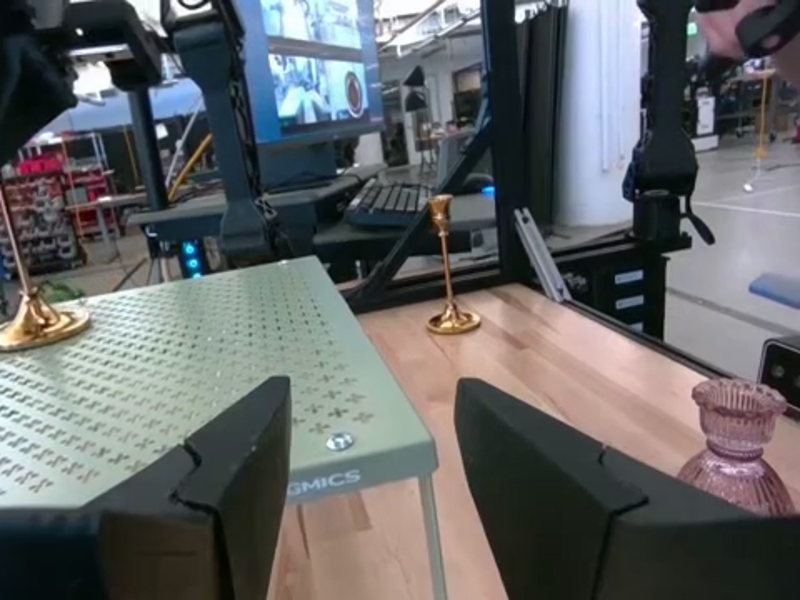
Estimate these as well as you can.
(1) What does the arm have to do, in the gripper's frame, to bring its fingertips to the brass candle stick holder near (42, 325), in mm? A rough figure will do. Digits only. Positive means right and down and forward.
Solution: (-192, 73, 220)
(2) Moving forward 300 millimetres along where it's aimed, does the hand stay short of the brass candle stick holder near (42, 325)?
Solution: no
